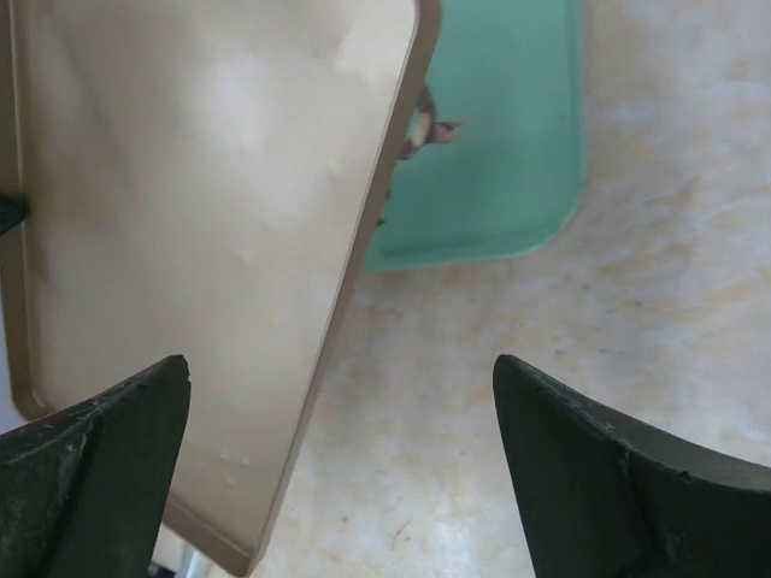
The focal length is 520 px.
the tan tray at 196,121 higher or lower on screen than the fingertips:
higher
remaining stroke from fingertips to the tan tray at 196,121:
10 centimeters
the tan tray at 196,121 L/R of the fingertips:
left
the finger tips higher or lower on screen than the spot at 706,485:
higher
